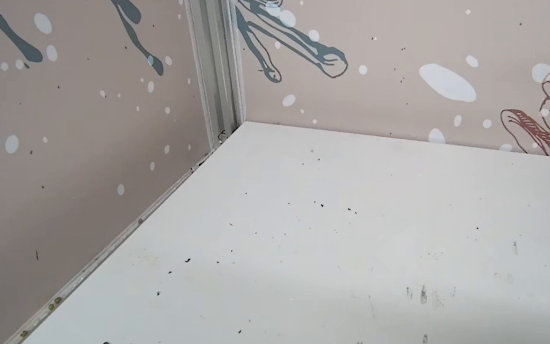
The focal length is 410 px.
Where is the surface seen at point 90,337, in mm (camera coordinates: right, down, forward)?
(-116, 99, 259)

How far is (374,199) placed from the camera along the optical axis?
1.183ft

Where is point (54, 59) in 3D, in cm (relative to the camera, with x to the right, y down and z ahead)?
(-17.4, -8.2, 34.3)

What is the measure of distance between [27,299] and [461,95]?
458 mm

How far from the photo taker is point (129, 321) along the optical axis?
0.879ft

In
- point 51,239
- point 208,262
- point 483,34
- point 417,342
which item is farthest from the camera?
point 483,34

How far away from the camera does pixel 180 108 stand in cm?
49.9

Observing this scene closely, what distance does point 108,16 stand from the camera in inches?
15.34

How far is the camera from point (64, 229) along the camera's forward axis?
0.366m

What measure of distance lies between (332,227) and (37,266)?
245 mm

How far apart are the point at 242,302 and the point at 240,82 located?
33.0 cm

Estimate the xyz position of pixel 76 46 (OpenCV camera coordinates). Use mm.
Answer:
(-164, -96, 361)

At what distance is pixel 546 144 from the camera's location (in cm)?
43.2

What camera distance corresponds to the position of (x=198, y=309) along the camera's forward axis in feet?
0.891

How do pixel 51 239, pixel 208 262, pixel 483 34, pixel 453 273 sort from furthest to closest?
pixel 483 34
pixel 51 239
pixel 208 262
pixel 453 273

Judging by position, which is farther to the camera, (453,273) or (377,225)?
(377,225)

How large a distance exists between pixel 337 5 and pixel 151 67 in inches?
8.29

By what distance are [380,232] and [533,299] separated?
0.371ft

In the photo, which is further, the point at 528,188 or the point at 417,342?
the point at 528,188

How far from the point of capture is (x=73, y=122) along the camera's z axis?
1.202 ft

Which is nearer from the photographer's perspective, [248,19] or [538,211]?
[538,211]

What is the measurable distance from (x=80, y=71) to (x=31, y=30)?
49 mm

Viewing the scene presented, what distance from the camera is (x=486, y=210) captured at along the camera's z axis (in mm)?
334
